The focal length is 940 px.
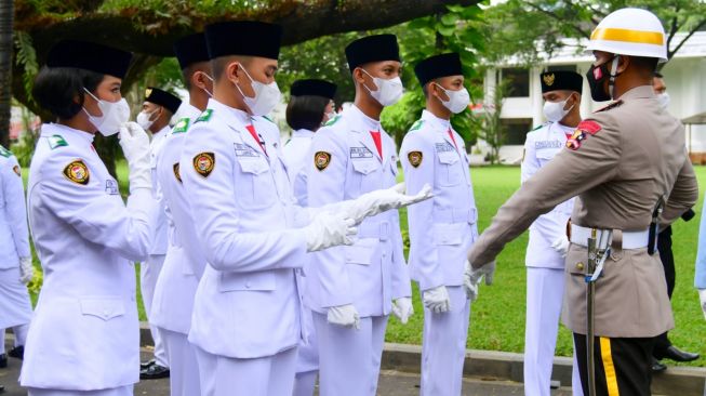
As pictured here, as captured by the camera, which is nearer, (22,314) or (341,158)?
(341,158)

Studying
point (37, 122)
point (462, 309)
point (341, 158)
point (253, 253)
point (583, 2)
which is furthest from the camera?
point (37, 122)

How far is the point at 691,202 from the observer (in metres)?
4.20

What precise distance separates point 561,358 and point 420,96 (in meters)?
5.00

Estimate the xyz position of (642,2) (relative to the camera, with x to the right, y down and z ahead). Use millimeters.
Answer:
(7547, -5083, 24359)

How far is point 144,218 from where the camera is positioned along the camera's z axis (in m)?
3.66

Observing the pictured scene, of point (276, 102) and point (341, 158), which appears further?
point (341, 158)

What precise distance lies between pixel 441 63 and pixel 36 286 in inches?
237

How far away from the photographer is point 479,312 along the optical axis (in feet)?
28.7

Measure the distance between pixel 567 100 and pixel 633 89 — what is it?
2.63 metres

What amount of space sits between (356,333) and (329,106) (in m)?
3.37

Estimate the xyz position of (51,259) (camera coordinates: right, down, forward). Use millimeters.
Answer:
(-1159, 235, 3594)

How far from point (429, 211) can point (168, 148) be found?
5.96 feet

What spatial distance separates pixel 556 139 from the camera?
20.3ft

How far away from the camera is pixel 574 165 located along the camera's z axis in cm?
347

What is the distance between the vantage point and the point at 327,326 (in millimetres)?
4773

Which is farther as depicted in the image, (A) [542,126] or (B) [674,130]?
(A) [542,126]

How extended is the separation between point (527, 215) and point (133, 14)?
342 inches

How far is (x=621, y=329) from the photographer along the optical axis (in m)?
3.62

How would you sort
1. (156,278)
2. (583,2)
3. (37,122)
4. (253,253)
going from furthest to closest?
(37,122)
(583,2)
(156,278)
(253,253)

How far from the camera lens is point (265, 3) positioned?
11266 millimetres

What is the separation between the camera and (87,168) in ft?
11.7

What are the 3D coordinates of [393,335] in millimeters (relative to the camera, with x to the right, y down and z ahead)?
(329, 1135, 7703)
